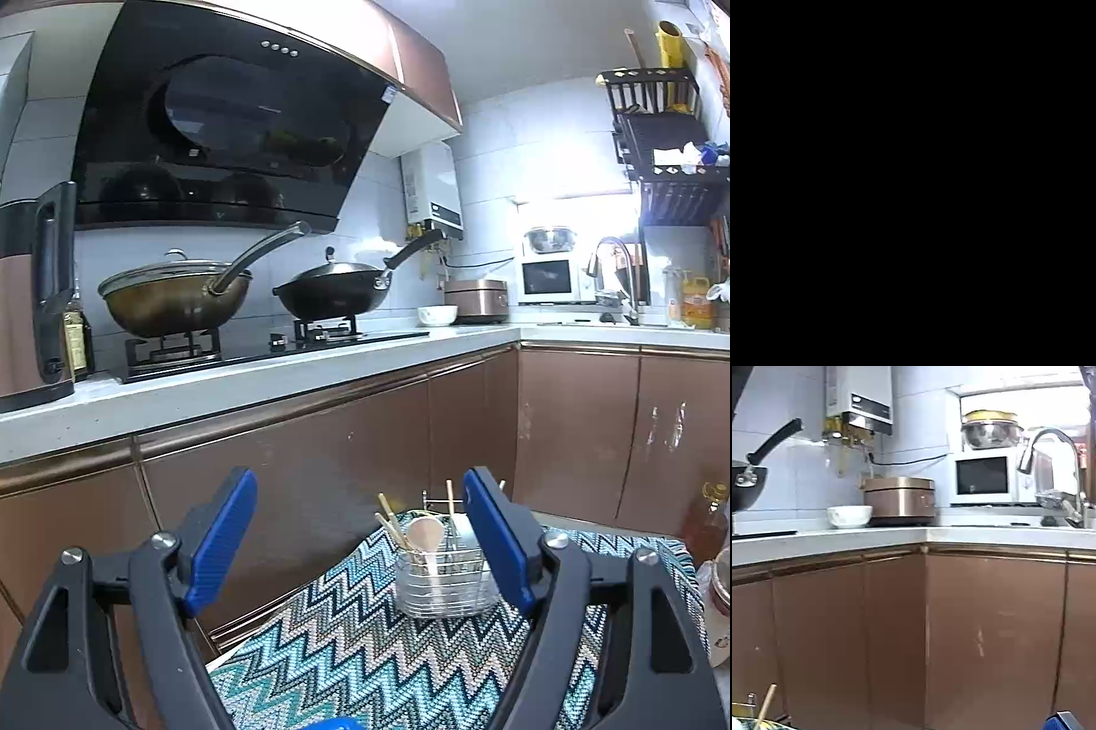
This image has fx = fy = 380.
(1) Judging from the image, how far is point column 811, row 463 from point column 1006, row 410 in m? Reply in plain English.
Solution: Around 0.90 m.
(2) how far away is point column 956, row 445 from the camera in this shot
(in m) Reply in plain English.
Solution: 1.74 m or so.
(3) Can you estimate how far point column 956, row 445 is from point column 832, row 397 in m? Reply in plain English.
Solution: It comes to 0.60 m.
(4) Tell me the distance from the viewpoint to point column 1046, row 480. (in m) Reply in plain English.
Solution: It's roughly 1.49 m from the lens.
